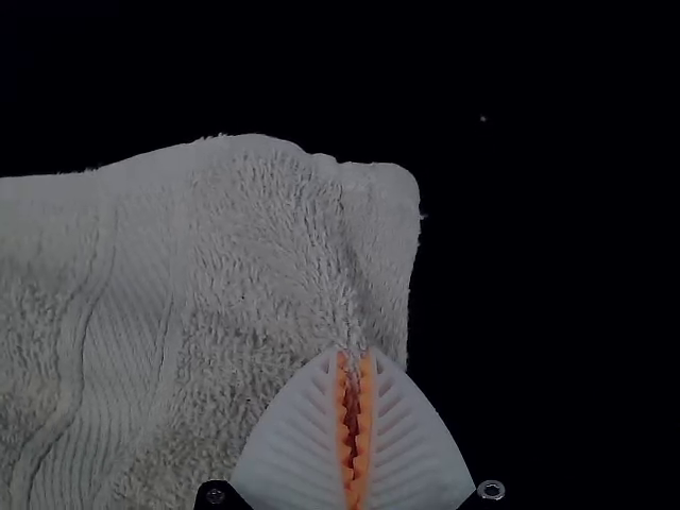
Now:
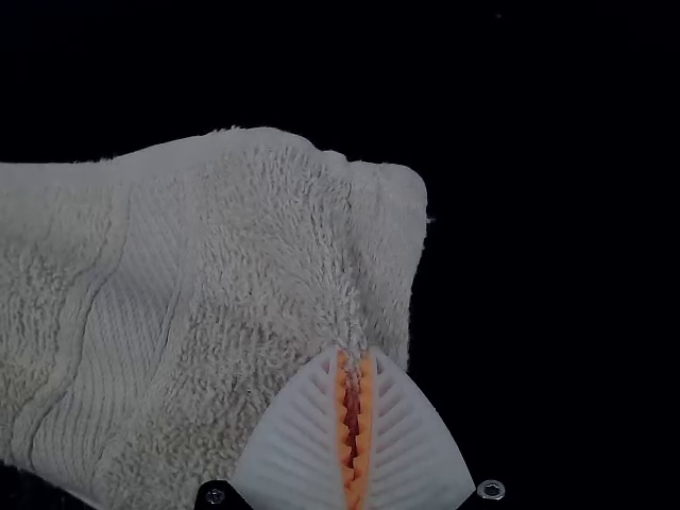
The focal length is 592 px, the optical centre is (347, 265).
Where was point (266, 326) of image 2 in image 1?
moved
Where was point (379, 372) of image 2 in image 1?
moved
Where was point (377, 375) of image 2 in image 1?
moved
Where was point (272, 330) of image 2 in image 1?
moved
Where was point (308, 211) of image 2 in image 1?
moved
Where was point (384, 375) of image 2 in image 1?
moved
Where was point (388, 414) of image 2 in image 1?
moved
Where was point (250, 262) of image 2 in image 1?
moved
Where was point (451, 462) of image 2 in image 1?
on the gripper
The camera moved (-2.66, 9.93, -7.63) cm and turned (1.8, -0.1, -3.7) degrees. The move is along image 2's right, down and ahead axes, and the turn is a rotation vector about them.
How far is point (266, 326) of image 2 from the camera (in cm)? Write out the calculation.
Same point in image 1: it moved, so can't triangulate
Depth by eye ≈ 15.2 cm
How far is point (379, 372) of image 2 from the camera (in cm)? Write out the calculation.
Same point in image 1: it moved, so can't triangulate
Depth by eye ≈ 12.0 cm
